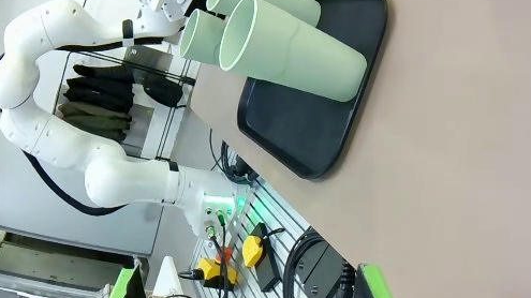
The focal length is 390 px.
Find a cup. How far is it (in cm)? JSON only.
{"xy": [270, 45], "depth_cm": 37.5}
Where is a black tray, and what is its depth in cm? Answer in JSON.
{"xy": [300, 128], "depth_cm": 54.9}
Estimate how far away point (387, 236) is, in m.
0.362
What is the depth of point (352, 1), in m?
0.486
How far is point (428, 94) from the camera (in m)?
0.346
